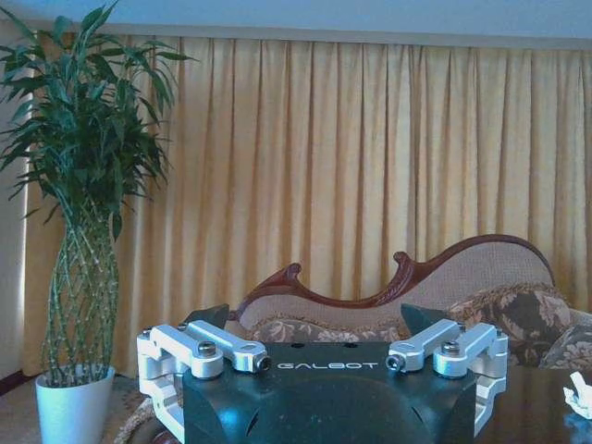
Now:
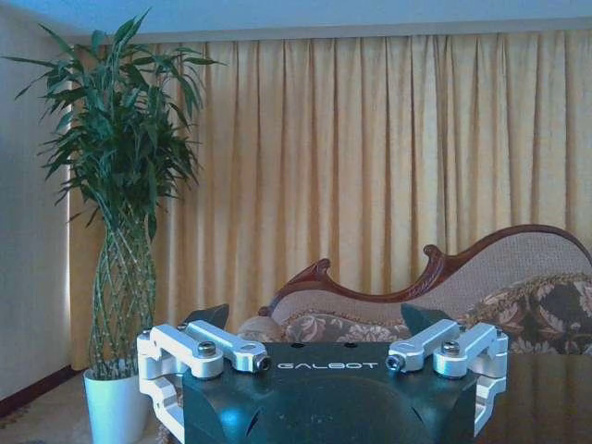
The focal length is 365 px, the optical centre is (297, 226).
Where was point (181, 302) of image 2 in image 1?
[146, 305]
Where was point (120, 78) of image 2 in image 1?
[87, 68]
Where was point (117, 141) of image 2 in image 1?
[80, 134]
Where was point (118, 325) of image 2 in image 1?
[76, 328]
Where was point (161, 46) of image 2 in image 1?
[132, 38]
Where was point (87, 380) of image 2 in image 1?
[39, 387]
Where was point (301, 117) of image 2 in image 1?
[276, 119]
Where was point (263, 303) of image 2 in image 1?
[231, 307]
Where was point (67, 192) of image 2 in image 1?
[25, 186]
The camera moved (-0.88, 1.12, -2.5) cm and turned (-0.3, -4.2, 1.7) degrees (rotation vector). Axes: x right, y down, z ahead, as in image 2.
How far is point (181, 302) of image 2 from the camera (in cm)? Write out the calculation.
In image 1: (146, 305)
Lens distortion: small
Without the rotation = (146, 305) rotated by (0.3, 4.2, -1.7) degrees = (179, 305)
Parallax in y = 305 − 302 = 3 px, too small to triangulate
Depth by eye ≈ 248.3 cm
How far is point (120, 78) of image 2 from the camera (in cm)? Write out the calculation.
In image 1: (87, 68)
Lens distortion: small
Without the rotation = (87, 68) rotated by (0.3, 4.2, -1.7) degrees = (116, 78)
Parallax in x = 116 − 120 = -4 px, too small to triangulate
Depth by eye ≈ 190.2 cm
